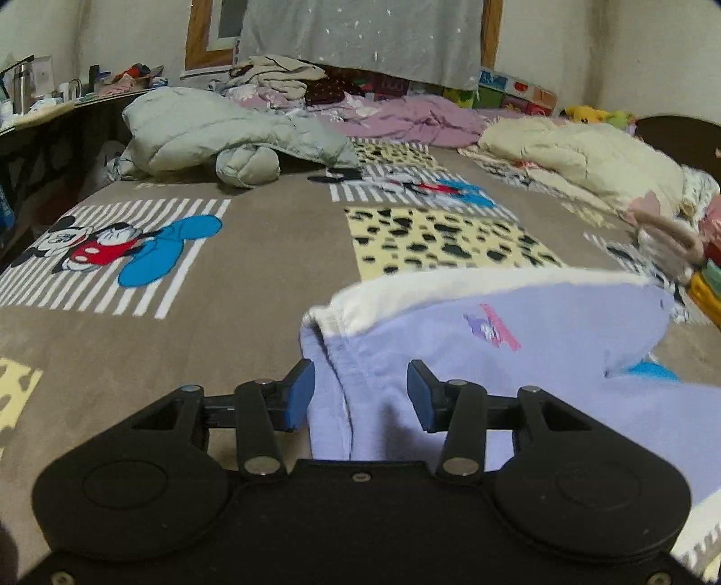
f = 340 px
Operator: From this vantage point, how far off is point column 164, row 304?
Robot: Roughly 26 cm.
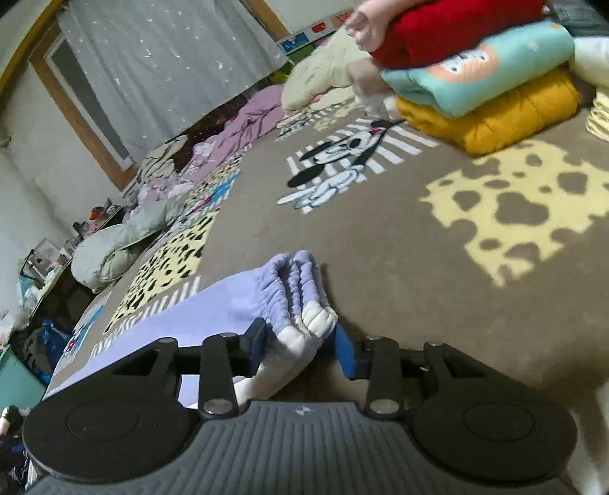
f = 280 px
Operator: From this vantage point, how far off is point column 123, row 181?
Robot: Roughly 171 cm.
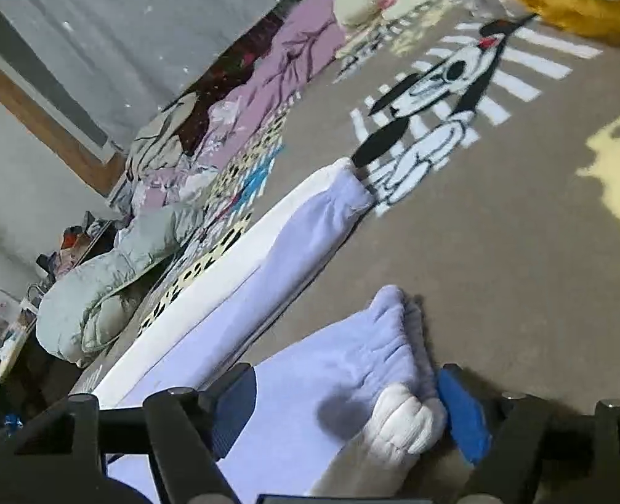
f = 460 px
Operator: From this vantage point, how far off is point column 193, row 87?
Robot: Roughly 164 cm.
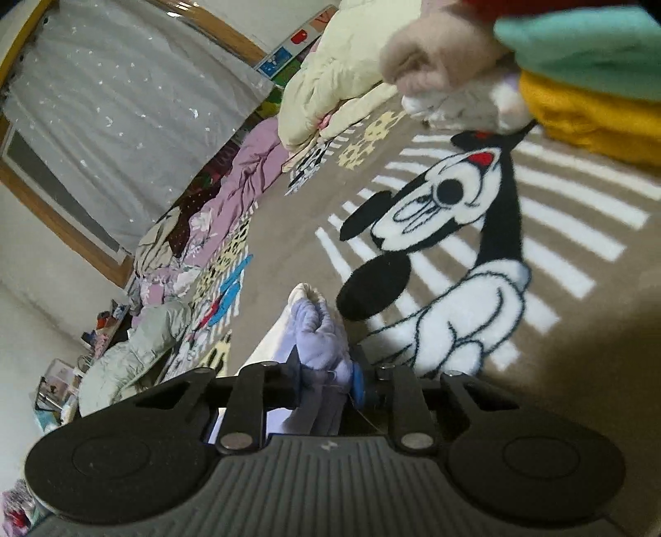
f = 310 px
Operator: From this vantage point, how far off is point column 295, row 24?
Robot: Roughly 112 cm.
